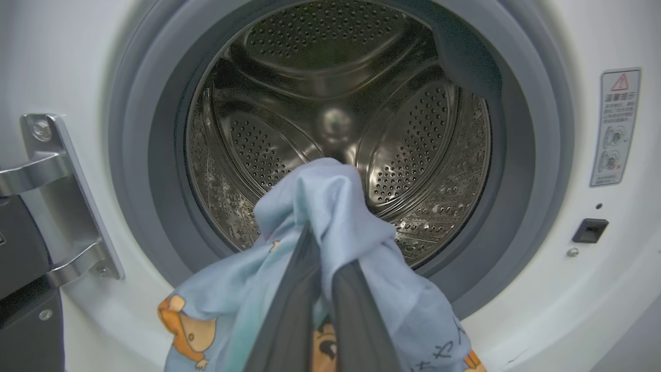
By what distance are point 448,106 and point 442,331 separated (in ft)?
1.47

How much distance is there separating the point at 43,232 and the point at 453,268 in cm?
32.5

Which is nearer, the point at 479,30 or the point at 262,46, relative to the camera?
the point at 479,30

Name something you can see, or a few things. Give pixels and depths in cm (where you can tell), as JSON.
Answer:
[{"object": "garment", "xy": [331, 207]}, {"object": "steel hinge", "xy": [57, 196], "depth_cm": 15.9}, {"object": "steel drum", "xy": [335, 119], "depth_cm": 47.9}, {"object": "washing machine door", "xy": [22, 314]}]

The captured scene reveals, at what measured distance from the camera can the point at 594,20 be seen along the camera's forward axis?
0.12m

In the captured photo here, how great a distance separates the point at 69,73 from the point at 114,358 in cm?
25.1

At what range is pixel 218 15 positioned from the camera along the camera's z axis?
0.401ft

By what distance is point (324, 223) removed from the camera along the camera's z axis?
8.6cm

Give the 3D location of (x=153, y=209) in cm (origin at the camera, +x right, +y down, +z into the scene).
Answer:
(-12.1, 2.0, 17.4)

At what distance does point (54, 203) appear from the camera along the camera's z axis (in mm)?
159

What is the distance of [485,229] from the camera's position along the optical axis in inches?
8.60

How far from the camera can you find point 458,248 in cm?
24.5

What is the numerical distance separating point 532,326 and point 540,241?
103 millimetres

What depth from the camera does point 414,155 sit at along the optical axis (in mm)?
499

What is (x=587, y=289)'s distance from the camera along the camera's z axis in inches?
7.90

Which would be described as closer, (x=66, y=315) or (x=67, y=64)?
(x=67, y=64)

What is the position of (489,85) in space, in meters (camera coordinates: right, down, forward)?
(0.111, -0.065, 0.167)
